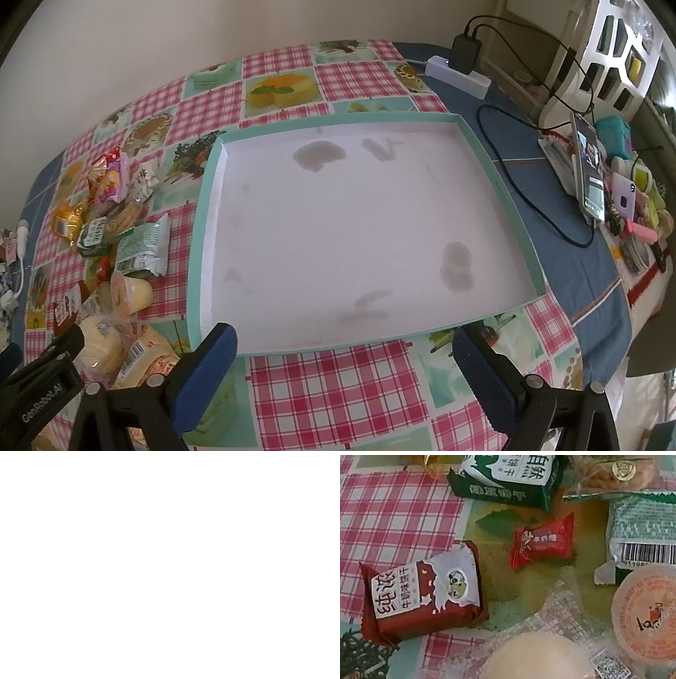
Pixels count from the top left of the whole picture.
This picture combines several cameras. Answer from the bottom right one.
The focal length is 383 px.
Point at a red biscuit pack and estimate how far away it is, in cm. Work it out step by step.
Location: (423, 598)
Edges: (413, 562), (430, 634)
Size in the image = √((430 − 413)² + (634 − 562)²) = 74 px
Physical size ≈ 4.4 cm
Depth = focal length × physical size / size in the image = 383 × 4.4 / 74 = 22.8 cm
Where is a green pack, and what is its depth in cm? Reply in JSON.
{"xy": [661, 531], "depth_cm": 19.6}
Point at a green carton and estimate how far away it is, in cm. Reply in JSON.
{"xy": [510, 471], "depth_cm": 23.7}
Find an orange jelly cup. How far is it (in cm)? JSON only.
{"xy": [658, 611], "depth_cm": 17.0}
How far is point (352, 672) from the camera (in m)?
0.23
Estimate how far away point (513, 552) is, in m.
0.24
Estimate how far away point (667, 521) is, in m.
0.20
